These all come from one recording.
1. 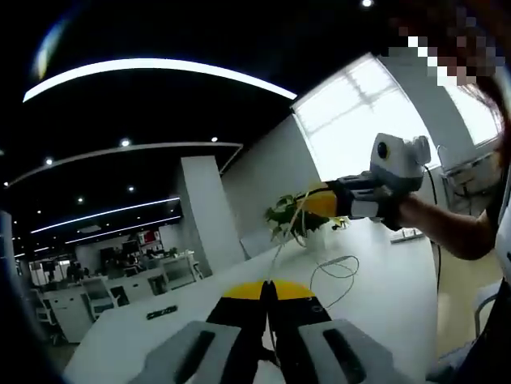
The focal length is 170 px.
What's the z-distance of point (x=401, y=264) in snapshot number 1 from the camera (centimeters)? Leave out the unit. 30.5
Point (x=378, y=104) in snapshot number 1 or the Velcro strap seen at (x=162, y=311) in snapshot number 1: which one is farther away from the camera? point (x=378, y=104) in snapshot number 1
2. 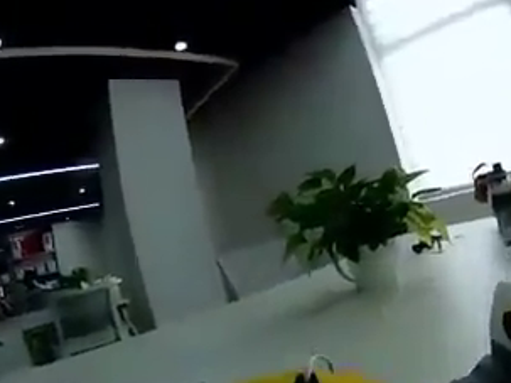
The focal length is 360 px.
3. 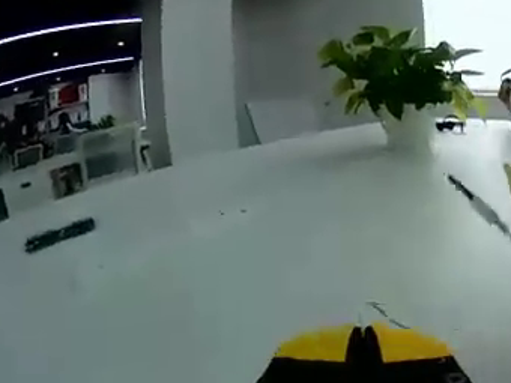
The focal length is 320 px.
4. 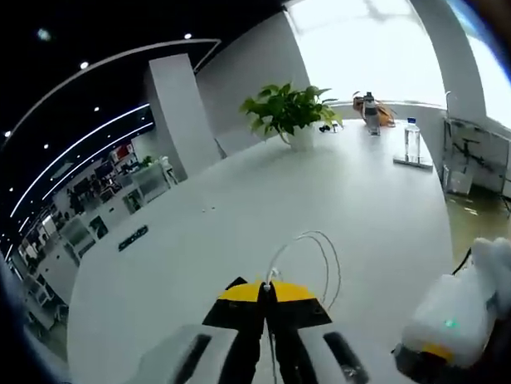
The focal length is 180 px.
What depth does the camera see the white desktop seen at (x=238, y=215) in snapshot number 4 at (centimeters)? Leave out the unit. 44.5
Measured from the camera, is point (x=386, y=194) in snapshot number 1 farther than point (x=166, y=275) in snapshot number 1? No
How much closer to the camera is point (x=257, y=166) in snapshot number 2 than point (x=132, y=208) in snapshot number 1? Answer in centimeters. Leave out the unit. 74.2
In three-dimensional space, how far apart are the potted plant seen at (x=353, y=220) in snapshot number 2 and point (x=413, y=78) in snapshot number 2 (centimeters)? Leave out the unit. 184.5
